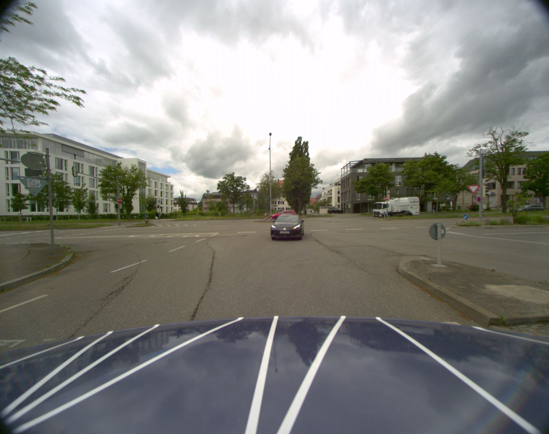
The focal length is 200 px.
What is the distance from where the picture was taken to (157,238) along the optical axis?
14.9 metres

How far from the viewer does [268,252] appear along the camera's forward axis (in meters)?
8.65

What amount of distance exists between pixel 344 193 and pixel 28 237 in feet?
189

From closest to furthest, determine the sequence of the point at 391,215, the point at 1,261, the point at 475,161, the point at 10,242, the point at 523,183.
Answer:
1. the point at 1,261
2. the point at 10,242
3. the point at 391,215
4. the point at 475,161
5. the point at 523,183

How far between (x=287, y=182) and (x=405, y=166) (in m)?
26.1

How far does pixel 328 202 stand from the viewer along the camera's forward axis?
60223 mm

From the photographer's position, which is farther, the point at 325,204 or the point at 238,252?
the point at 325,204

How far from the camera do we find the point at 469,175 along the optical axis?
38.2m

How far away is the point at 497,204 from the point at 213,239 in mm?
65328

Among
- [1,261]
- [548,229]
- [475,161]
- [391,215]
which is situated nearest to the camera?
[1,261]

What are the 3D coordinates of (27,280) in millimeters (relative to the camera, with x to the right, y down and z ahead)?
(-6267, 1613, 5127)

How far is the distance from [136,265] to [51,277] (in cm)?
199

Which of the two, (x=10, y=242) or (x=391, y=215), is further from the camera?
(x=391, y=215)

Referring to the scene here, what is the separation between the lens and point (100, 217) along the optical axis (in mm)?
42960

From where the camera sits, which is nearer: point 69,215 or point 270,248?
point 270,248

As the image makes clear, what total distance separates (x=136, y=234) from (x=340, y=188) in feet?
202

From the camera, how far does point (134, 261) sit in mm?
7580

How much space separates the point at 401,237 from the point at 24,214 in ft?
190

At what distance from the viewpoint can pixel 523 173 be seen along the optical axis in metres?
42.2

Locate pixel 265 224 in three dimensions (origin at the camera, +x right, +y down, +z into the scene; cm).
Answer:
(-103, 90, 2506)

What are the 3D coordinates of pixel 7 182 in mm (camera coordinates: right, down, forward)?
(-58348, -7561, 44254)

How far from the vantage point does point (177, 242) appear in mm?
12476

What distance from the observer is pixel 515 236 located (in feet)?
30.3
